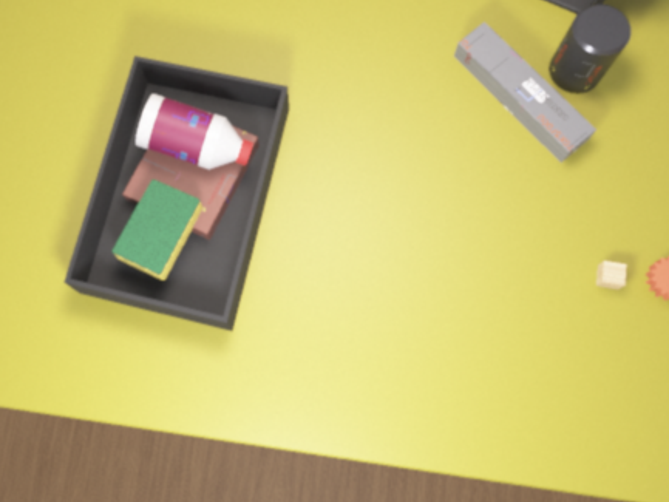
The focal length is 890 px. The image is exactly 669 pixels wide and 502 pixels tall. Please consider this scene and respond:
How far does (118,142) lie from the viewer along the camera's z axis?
1.09 meters

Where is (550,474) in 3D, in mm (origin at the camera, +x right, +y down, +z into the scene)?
(241, 251, 1066)

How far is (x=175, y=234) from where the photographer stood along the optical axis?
1.05 meters

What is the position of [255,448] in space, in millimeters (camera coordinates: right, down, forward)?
(-170, 418, 1923)

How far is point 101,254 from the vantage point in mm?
1110

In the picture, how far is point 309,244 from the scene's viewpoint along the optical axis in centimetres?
112.0

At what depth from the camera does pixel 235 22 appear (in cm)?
118.8

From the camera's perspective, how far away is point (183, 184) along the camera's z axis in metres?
1.10

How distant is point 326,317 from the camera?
1.10m

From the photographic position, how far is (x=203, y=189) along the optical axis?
109.7 cm

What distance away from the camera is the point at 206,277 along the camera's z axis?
1.11 m
